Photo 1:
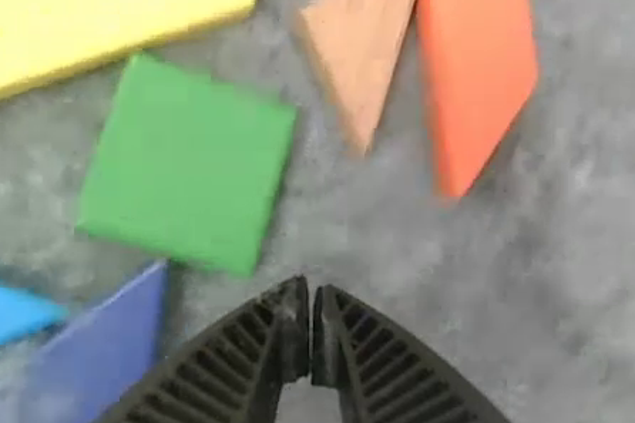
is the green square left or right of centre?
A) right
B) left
B)
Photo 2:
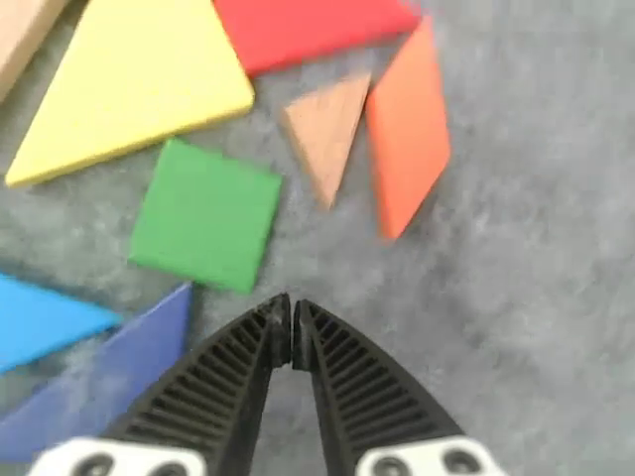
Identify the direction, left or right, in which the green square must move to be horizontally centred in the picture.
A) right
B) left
A)
